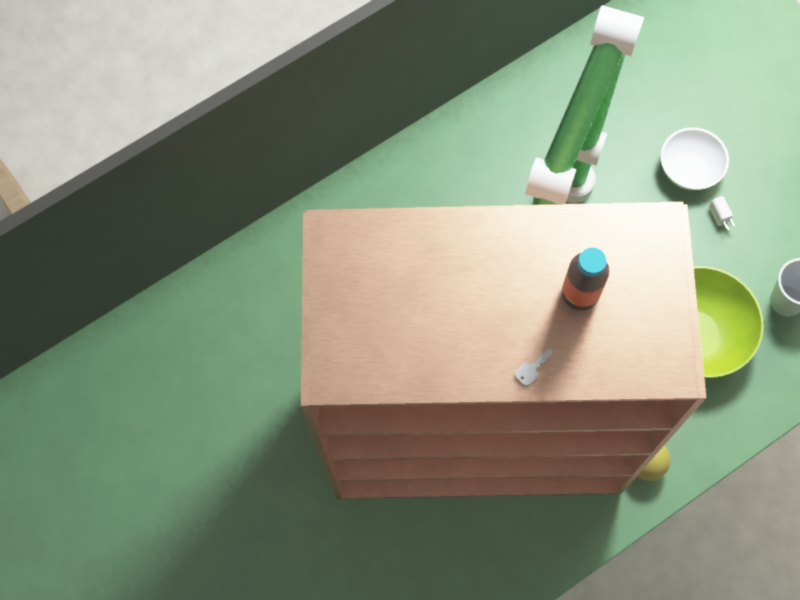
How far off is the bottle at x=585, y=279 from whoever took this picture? 1.34 metres from the camera.
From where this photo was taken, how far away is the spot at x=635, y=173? 2.16 metres, roughly.
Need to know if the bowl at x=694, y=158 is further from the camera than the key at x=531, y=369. Yes.
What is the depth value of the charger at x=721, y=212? Its depth is about 2.09 metres.
